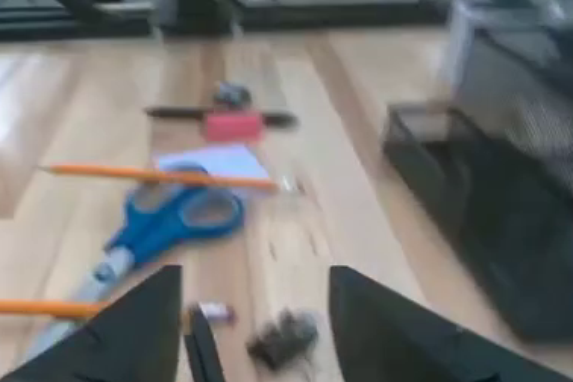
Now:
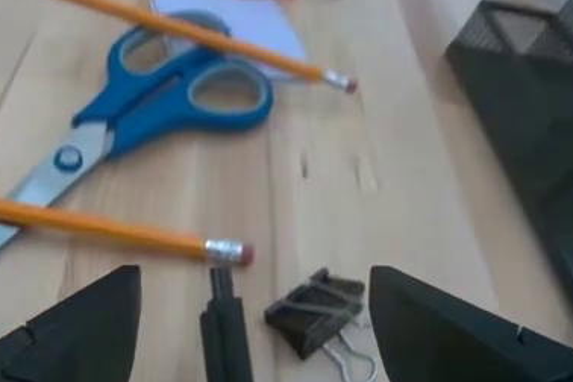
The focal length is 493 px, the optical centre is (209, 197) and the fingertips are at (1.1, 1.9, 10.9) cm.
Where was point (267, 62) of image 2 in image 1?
[238, 186]
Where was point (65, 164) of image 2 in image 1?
[103, 276]
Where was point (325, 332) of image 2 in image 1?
[290, 353]
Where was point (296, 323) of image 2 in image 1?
[269, 350]
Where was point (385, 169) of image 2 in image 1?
[336, 239]
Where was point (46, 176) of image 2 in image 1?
[90, 286]
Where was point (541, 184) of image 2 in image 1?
[456, 223]
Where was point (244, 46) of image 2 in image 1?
[219, 179]
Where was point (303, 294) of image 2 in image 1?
[275, 333]
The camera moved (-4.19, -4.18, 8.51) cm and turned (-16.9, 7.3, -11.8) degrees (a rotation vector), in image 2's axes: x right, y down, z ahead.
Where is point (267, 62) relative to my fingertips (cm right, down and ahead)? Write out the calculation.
Same point in image 1: (238, 186)
Lens distortion: small
Without the rotation = (238, 186) rotated by (16.9, -7.3, 11.8) degrees = (192, 36)
Disparity in x = 192 − 267 = -75 px
Pixels from centre = 192 − 209 = -17 px
Depth = (focal length × move right − pixels from centre × move ahead) ÷ disparity = (493 × (-4.19) − (-17) × 8.51) ÷ (-75) = (-2065.67 − (-144.67)) ÷ (-75) = -1921 ÷ (-75) = 25.6 cm
Right of the camera = (x − centre x) × depth ÷ focal length = (267 − 209) × 25.6 ÷ 493 = 3.0 cm
Down from the camera = (y − centre y) × depth ÷ focal length = (62 − 197) × 25.6 ÷ 493 = -7.0 cm
Offset = (right, down, depth) − fingertips = (3.0, -7.0, 25.6) − (1.1, 1.9, 10.9) = (1.9, -8.9, 14.7) cm
Between the fingers? no
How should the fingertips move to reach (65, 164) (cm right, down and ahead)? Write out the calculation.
Same point in image 1: (103, 276)
Lens distortion: small
Without the rotation = (103, 276) rotated by (16.9, -7.3, 11.8) degrees = (35, 99)
Disparity in y = 99 − 164 = -65 px
Pixels from centre = 99 − 197 = -98 px
Depth = (focal length × move down − pixels from centre × move ahead) ÷ disparity = (493 × (-4.18) − (-98) × 8.51) ÷ (-65) = (-2060.74 − (-833.98)) ÷ (-65) = -1226.76 ÷ (-65) = 18.9 cm
Right of the camera = (x − centre x) × depth ÷ focal length = (65 − 209) × 18.9 ÷ 493 = -5.5 cm
Down from the camera = (y − centre y) × depth ÷ focal length = (164 − 197) × 18.9 ÷ 493 = -1.3 cm
Offset = (right, down, depth) − fingertips = (-5.5, -1.3, 18.9) − (1.1, 1.9, 10.9) = (-6.6, -3.2, 8.0) cm
Between the fingers? no
